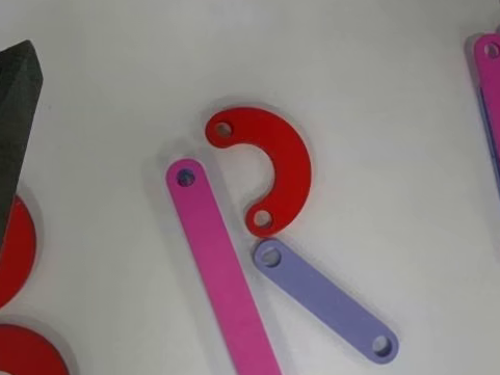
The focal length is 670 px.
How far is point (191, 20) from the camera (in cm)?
36.4
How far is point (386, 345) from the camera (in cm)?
34.0
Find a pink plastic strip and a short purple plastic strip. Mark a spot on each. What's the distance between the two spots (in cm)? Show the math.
Pink plastic strip: at (188, 182), depth ≈ 34.2 cm
Short purple plastic strip: at (281, 265), depth ≈ 33.8 cm
Gap in the image plane ≈ 6.3 cm
Depth gap = 34.2 - 33.8 = 0.4 cm
Distance = √(gap in the image plane² + depth gap²) = √(6.3² + 0.4²) = 6.3 cm
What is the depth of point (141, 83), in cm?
35.5
